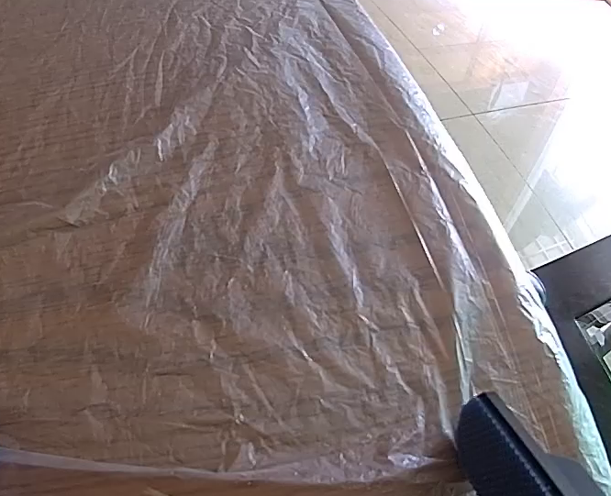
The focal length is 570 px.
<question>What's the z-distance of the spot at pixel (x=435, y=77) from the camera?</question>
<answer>The camera sees the spot at pixel (x=435, y=77) at a depth of 5.0 ft.</answer>
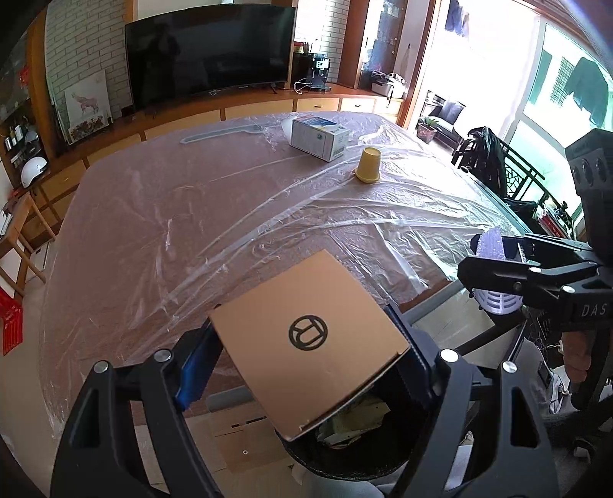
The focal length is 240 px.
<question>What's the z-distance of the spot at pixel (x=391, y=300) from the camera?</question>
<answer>The camera sees the spot at pixel (x=391, y=300) at a depth of 0.6 ft.</answer>
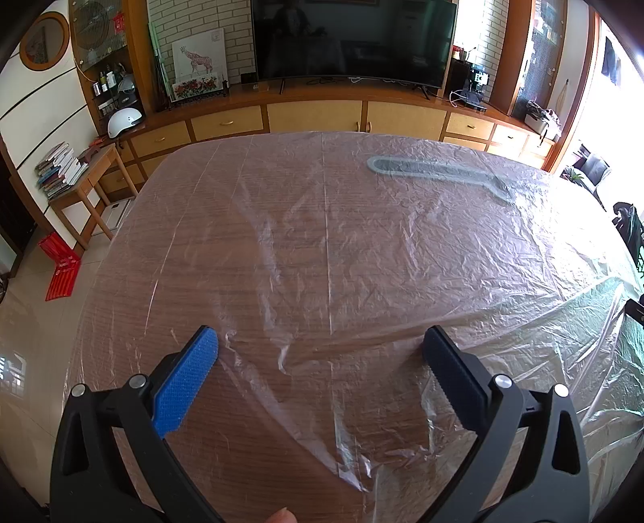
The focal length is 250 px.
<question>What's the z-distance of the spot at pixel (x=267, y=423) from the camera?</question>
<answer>The camera sees the spot at pixel (x=267, y=423) at a depth of 0.3 ft.</answer>
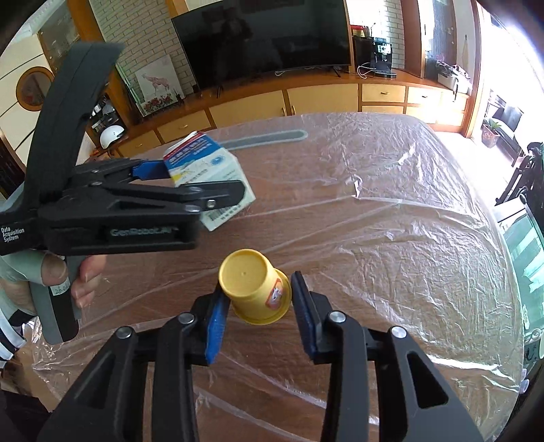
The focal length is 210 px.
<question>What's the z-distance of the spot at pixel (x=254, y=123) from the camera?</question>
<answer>The camera sees the spot at pixel (x=254, y=123) at a depth of 1.0 ft.</answer>
